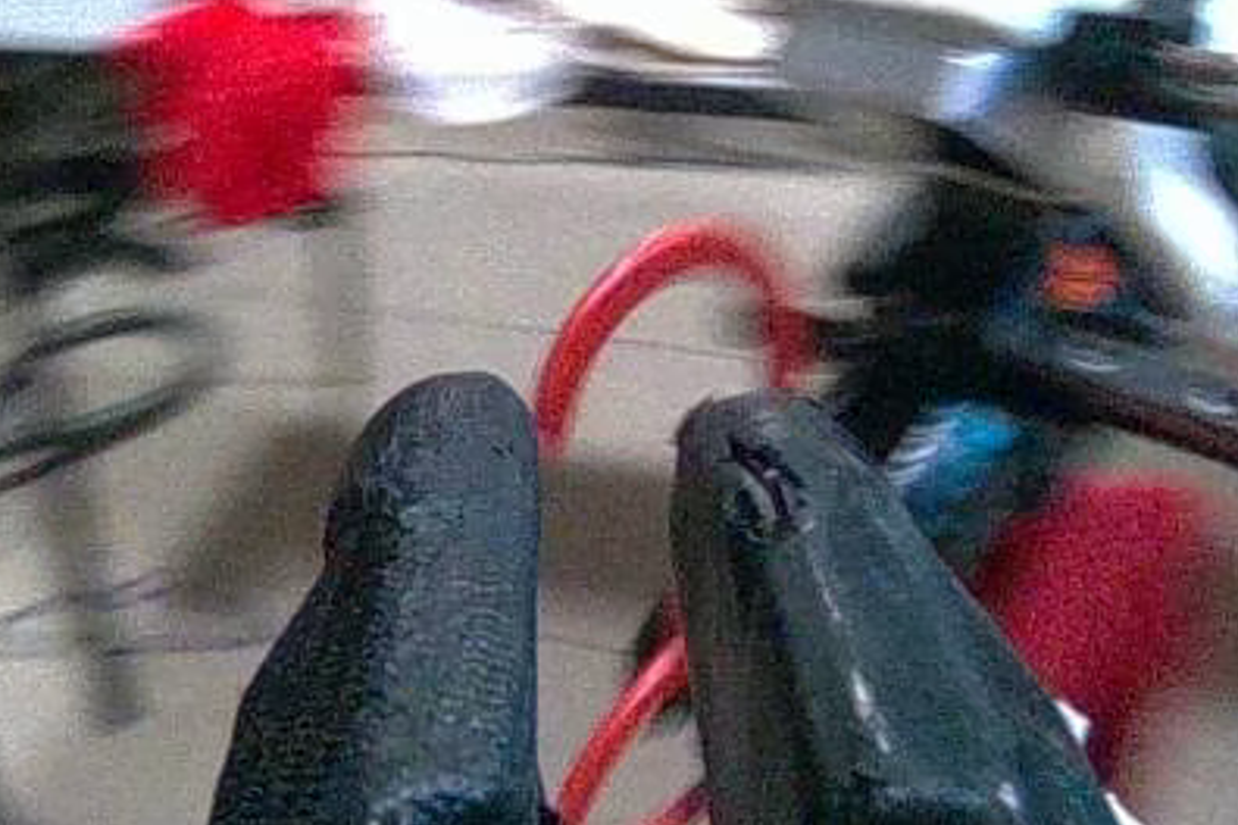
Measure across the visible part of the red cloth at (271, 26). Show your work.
Physical size ≈ 11.9 cm
Endpoints: (145, 26), (361, 26)
Apparent size = 361 − 145 = 216 px
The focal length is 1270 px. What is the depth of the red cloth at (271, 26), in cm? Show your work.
Depth = focal length × physical size / apparent size = 1270 × 11.9 / 216 = 70.0 cm
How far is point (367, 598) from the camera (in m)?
0.07
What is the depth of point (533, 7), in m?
0.70
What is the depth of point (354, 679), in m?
0.06
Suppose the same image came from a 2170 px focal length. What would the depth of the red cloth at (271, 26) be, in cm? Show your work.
Depth = focal length × physical size / apparent size = 2170 × 11.9 / 216 = 119.6 cm
